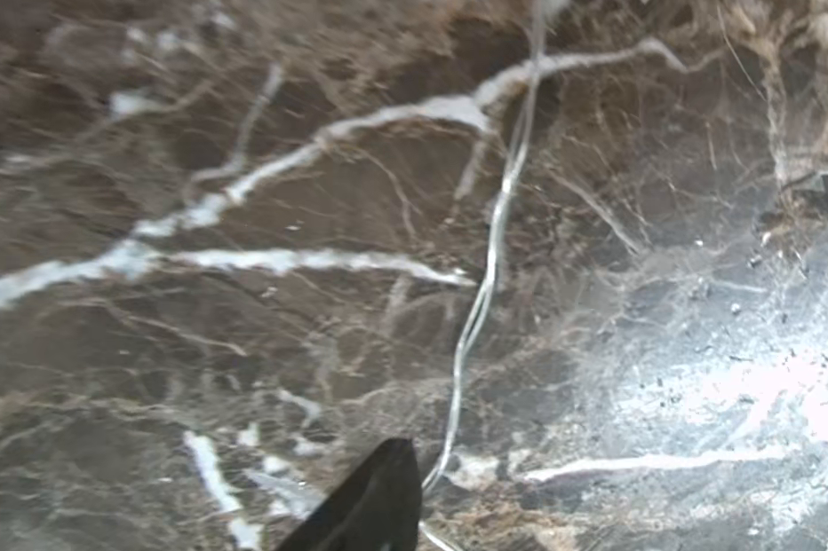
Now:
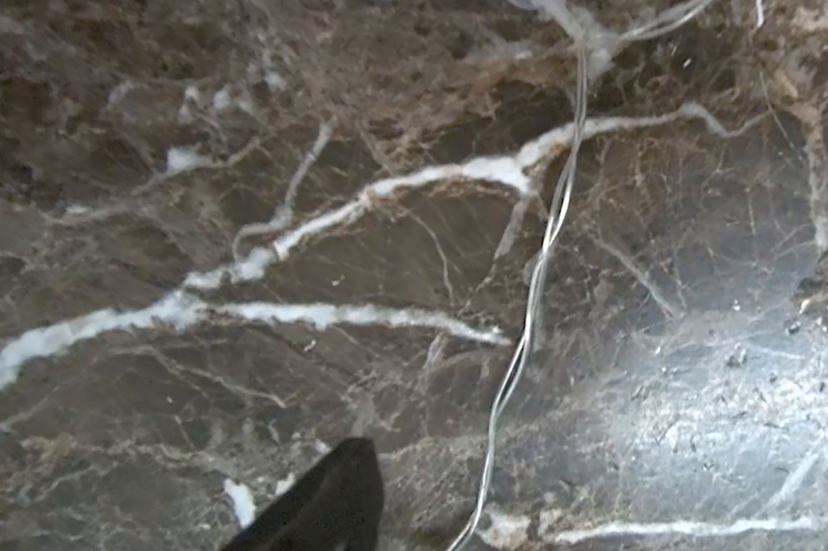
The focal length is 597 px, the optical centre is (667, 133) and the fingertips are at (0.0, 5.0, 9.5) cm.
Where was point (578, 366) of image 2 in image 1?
[543, 305]
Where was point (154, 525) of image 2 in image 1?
[112, 481]
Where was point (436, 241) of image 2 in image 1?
[395, 183]
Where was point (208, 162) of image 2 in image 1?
[156, 106]
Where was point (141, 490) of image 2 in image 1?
[98, 445]
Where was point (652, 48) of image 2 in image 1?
out of view
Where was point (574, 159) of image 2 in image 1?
[533, 97]
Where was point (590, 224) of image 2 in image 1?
[551, 163]
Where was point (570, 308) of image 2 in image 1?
[534, 247]
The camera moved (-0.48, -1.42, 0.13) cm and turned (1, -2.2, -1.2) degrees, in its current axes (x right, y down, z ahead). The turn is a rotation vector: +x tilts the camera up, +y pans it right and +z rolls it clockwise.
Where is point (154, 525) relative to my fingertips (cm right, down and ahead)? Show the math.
Match in image 1: (112, 481)
Lens distortion: small
Corrected for the turn = (112, 481) rotated by (-1, 2.2, 1.2) degrees = (141, 472)
Disparity in y = 472 - 525 = -53 px
Pixels from centre = 472 - 133 = 339 px
Depth = (focal length * move down - pixels from centre * move ahead) / disparity = (597 * (-1.42) - 339 * 0.13) / (-53) = (-847.74 - 44.07) / (-53) = -891.81 / (-53) = 16.8 cm
Right of the camera ~ -14.5 cm
Down from the camera ~ 10.4 cm
Offset = (right, down, depth) - fingertips = (-14.5, 10.4, 16.8) - (0.0, 5.0, 9.5) = (-14.5, 5.4, 7.3) cm
Between the fingers? no
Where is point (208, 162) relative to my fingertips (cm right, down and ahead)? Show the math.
Match in image 1: (156, 106)
Lens distortion: small
Corrected for the turn = (156, 106) rotated by (-1, 2.2, 1.2) degrees = (195, 107)
Disparity in y = 107 - 162 = -55 px
Pixels from centre = 107 - 133 = -26 px
Depth = (focal length * move down - pixels from centre * move ahead) / disparity = (597 * (-1.42) - (-26) * 0.13) / (-55) = (-847.74 - (-3.38)) / (-55) = -844.36 / (-55) = 15.4 cm
Right of the camera = (x - centre x) * depth / focal length = (208 - 667) * 15.4 / 597 = -11.8 cm
Down from the camera = (y - centre y) * depth / focal length = (162 - 133) * 15.4 / 597 = 0.7 cm
Offset = (right, down, depth) - fingertips = (-11.8, 0.7, 15.4) - (0.0, 5.0, 9.5) = (-11.8, -4.3, 5.9) cm
Between the fingers? no
